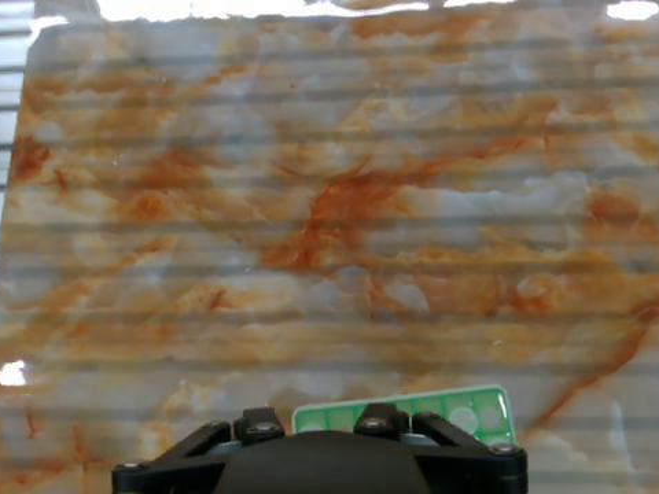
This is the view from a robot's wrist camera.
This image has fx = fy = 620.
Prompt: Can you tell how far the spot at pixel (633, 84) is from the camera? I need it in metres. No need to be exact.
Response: about 0.53 metres

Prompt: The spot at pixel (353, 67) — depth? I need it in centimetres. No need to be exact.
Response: about 56 centimetres

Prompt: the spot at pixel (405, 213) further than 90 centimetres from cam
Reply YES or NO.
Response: NO

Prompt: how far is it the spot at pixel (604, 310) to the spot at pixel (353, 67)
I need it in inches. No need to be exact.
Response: about 12 inches

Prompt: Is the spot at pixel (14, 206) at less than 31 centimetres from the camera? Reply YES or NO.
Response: NO

